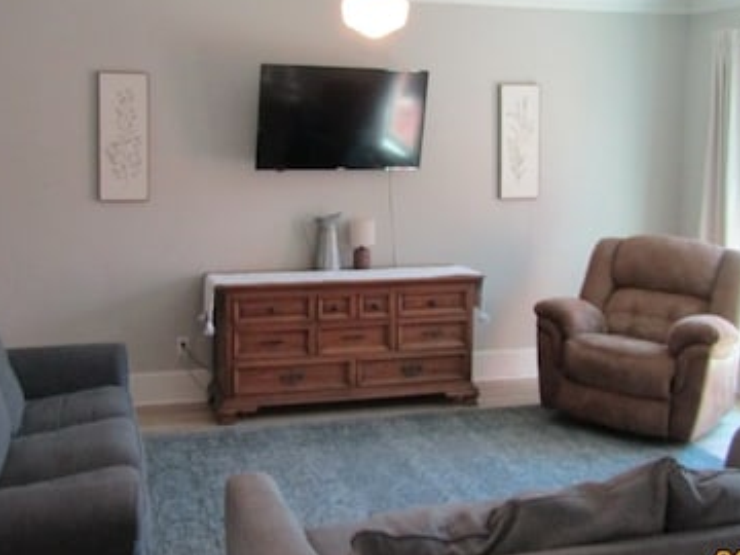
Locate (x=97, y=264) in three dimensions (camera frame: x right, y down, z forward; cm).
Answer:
(-163, -8, 528)

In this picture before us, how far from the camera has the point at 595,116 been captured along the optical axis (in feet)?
20.1

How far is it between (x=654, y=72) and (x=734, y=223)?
4.00 ft

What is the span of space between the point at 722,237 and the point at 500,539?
435 centimetres

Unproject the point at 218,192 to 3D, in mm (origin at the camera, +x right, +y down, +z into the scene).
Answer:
(-926, -525, 5404)

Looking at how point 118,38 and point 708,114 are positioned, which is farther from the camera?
point 708,114

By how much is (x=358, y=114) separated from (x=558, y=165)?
1528 millimetres

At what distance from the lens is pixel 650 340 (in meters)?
5.24

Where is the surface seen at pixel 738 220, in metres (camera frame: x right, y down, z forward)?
(2.33, -0.37, 5.72)

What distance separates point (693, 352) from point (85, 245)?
3443mm

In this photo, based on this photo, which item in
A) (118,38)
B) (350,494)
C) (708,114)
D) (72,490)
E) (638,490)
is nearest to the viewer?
(638,490)

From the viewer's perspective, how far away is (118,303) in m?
5.34

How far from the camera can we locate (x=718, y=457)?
186 inches

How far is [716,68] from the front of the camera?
574 centimetres

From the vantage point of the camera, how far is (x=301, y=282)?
201 inches

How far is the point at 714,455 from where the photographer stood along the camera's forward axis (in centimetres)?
476

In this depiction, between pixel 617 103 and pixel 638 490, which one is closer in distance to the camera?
pixel 638 490

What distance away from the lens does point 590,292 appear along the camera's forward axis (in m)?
5.57

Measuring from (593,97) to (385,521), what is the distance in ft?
14.9

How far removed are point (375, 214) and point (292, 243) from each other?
567 millimetres

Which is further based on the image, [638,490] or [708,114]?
[708,114]

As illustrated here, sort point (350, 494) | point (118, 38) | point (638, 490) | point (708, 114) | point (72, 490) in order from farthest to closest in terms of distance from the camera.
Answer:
point (708, 114) → point (118, 38) → point (350, 494) → point (72, 490) → point (638, 490)

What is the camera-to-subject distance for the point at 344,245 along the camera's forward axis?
18.6 ft
